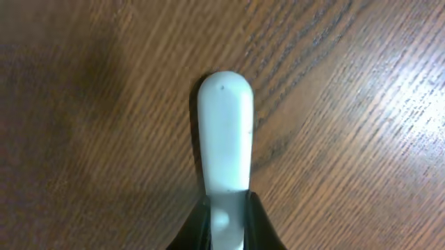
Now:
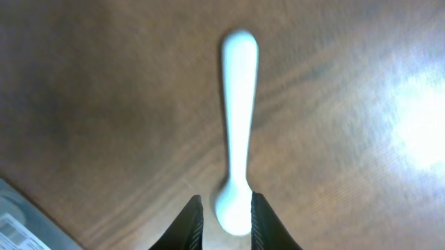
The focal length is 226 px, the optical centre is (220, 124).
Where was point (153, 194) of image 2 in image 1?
out of view
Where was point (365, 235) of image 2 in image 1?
out of view
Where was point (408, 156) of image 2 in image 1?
out of view
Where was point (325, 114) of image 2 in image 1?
[312, 205]
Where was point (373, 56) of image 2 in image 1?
[351, 106]
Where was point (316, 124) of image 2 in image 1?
[305, 223]
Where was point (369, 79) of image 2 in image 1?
[358, 139]
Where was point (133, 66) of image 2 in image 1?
[13, 210]
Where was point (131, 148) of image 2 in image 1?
out of view
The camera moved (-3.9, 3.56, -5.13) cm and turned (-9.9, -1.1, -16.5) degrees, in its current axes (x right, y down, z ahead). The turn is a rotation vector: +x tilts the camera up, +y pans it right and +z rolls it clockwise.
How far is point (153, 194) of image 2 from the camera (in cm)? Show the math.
In image 1: out of view, so can't triangulate
Estimated depth ≈ 19.4 cm
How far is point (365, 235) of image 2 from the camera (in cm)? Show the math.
In image 1: out of view, so can't triangulate
Estimated depth ≈ 17.5 cm
